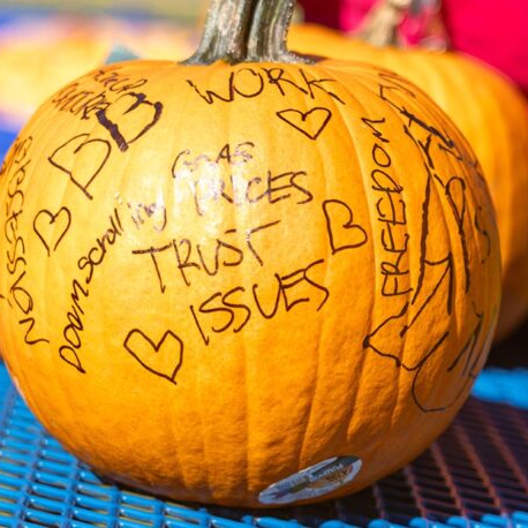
The 3D distance between the white sticker on pumpkin near [312, 481] and point [241, 419] comes to 5.2 centimeters.
The estimated distance from point [469, 291] to point [364, 195] is 7.2 centimeters.
Relative to the camera, the white sticker on pumpkin near [312, 481] sits at a depth of 72.3 centimeters.
In this image, the depth of point [178, 453] is roughly 71.1 centimeters.
